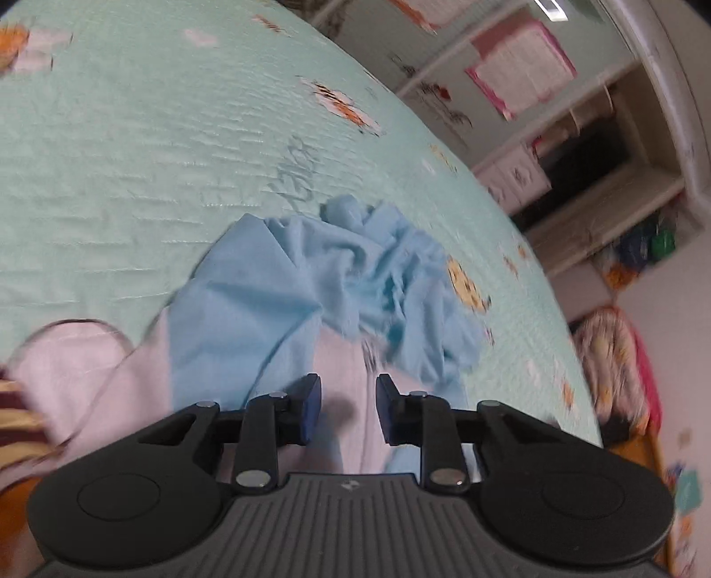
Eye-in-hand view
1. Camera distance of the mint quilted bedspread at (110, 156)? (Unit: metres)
0.137 meters
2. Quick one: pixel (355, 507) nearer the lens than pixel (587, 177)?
yes
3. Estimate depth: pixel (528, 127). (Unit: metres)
1.555 meters
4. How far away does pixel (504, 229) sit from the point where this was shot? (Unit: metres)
0.907 meters
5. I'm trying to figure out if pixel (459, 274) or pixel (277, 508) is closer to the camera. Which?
pixel (277, 508)
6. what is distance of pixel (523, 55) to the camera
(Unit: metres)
1.273 meters
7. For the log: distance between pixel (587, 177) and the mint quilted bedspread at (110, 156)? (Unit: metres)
3.618 meters
